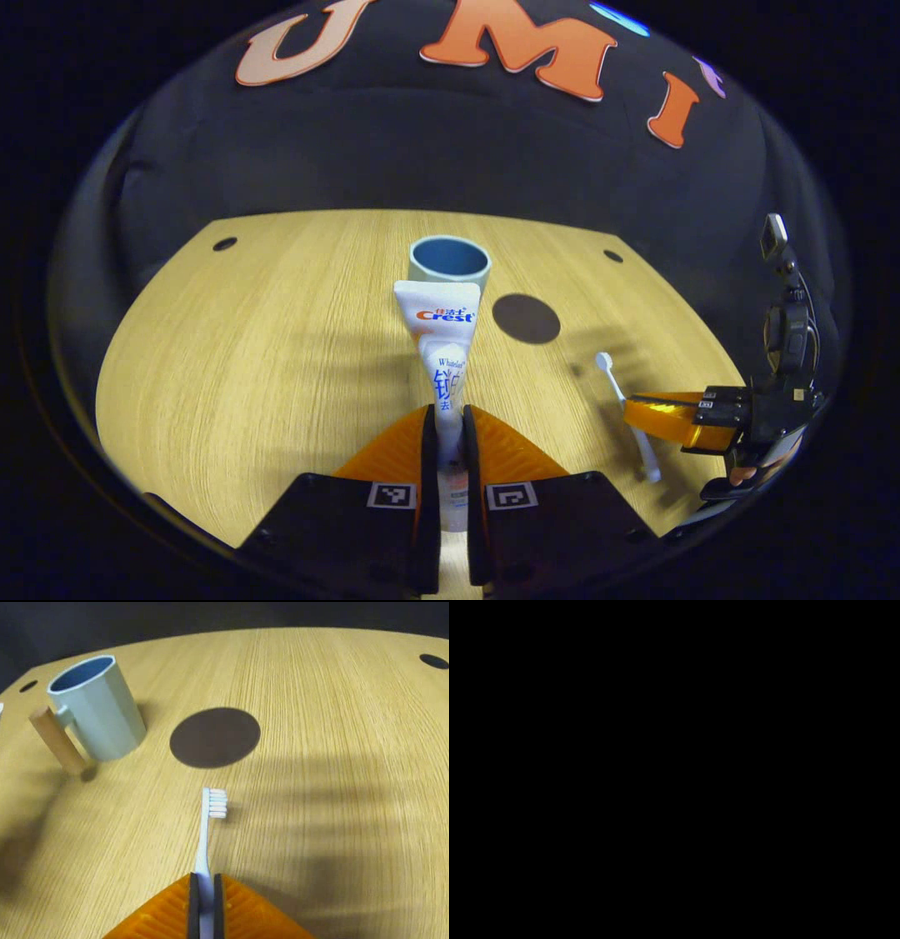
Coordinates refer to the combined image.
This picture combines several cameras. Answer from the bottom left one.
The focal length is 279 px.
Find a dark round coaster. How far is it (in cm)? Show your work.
Pixel: (214, 736)
Endpoints: (170, 743), (260, 732)
Apparent size = √((260 - 170)² + (743 - 732)²) = 91 px
Real size ≈ 8.7 cm
Distance = focal length · real size / apparent size = 279 · 8.7 / 91 = 26.7 cm
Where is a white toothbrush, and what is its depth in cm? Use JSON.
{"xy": [204, 859], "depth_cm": 15.1}
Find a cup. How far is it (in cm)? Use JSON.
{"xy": [97, 706], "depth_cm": 22.9}
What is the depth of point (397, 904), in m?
0.121
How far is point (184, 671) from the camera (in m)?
0.380
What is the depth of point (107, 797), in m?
0.238
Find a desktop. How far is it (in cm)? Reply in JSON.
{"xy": [381, 786], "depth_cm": 18.7}
